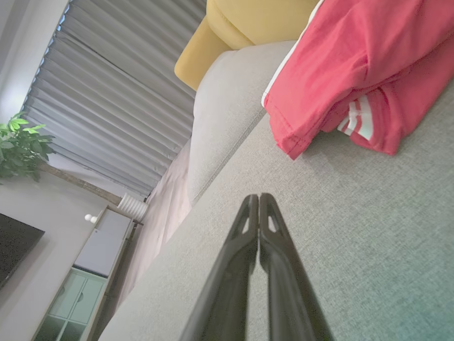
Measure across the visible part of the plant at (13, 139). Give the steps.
True size ≈ 69.3 cm
Edge pixels: (11, 117), (17, 176)
Size in pixels = √((17 − 11)² + (176 − 117)²) = 59 px
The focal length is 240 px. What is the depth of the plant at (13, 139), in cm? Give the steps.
Distance from the camera = focal length × true size / size in pixels = 240 × 69.3 / 59 = 281.9 cm
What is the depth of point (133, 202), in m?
3.300
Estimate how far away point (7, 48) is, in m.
2.579
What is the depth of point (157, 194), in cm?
338.4
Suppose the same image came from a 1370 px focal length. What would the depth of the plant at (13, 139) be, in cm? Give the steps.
Distance from the camera = focal length × true size / size in pixels = 1370 × 69.3 / 59 = 1609.2 cm
